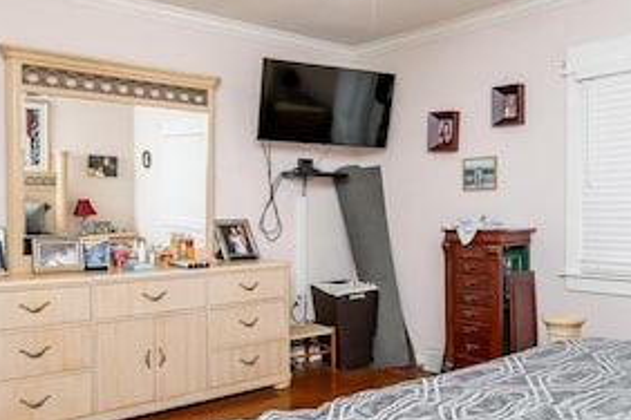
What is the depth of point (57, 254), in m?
3.561
